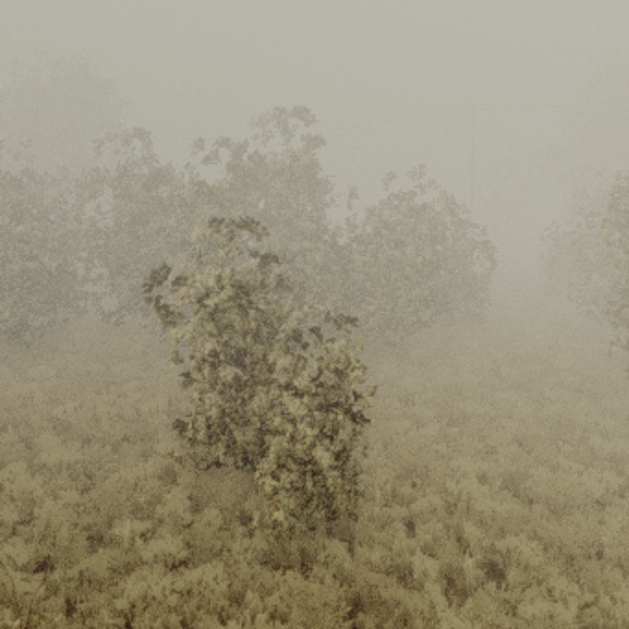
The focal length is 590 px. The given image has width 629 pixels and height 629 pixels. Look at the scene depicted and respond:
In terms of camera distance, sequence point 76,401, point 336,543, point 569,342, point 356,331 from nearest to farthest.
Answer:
point 336,543
point 76,401
point 356,331
point 569,342

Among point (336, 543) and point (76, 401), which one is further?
point (76, 401)

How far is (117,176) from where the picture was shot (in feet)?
63.3

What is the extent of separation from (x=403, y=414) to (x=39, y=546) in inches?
313

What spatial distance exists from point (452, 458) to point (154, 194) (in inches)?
501

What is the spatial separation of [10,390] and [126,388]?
2643 mm

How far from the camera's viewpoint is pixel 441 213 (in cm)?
1931

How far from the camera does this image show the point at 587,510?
9.49 meters

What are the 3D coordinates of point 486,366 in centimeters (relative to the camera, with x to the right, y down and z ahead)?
(472, 132, 1659)

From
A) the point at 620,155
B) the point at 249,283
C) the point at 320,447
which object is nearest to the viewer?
the point at 320,447

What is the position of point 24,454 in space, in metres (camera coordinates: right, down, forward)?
(-5.52, 2.59, 11.61)

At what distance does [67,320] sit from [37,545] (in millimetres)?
14124

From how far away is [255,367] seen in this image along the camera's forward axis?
370 inches

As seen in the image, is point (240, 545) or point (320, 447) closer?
point (320, 447)

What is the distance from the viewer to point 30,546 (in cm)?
815

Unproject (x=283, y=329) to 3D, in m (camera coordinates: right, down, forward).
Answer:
(-0.48, 0.17, 8.99)

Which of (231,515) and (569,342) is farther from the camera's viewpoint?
(569,342)

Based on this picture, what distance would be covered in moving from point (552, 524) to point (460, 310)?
13141 millimetres

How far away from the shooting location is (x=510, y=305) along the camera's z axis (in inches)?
990

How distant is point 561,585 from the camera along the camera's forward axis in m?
7.28

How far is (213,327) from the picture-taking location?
8.88 metres

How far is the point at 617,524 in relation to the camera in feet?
29.0

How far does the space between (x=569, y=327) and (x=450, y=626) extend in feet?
55.9
